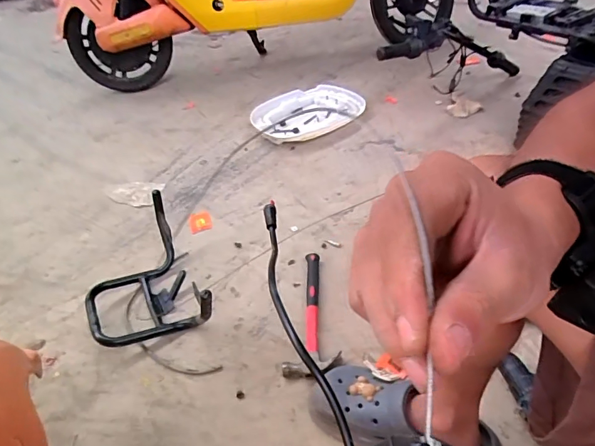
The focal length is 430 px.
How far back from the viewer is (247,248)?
3.189 feet

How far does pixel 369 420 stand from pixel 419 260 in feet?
1.757

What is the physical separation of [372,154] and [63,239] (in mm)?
828

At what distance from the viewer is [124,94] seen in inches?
65.96

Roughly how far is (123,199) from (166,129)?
0.339 m

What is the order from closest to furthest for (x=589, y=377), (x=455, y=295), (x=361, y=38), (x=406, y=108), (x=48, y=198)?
(x=455, y=295)
(x=589, y=377)
(x=48, y=198)
(x=406, y=108)
(x=361, y=38)

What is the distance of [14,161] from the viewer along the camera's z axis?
4.420 feet

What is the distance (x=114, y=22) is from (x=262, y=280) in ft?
3.780

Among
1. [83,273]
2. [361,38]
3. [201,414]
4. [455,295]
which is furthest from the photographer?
[361,38]

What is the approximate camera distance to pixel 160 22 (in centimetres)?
150.4

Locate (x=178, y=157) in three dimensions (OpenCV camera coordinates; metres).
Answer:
(-0.356, -0.196, 1.300)

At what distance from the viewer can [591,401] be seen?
1.120ft

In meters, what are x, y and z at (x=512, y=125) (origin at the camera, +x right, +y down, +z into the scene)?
(0.619, -0.280, 1.247)

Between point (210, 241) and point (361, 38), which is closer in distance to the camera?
point (210, 241)

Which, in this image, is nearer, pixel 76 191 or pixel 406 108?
pixel 76 191

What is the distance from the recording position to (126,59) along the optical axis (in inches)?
62.98

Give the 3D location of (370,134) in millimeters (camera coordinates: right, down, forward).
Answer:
(215, -259, 1277)

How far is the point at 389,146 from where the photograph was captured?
1.227 m

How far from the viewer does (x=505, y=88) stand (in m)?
1.432

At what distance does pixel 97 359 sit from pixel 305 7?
128.5 cm

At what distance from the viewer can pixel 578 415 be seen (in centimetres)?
34.6

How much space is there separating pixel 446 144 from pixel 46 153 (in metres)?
1.219

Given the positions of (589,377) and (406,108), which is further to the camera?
(406,108)
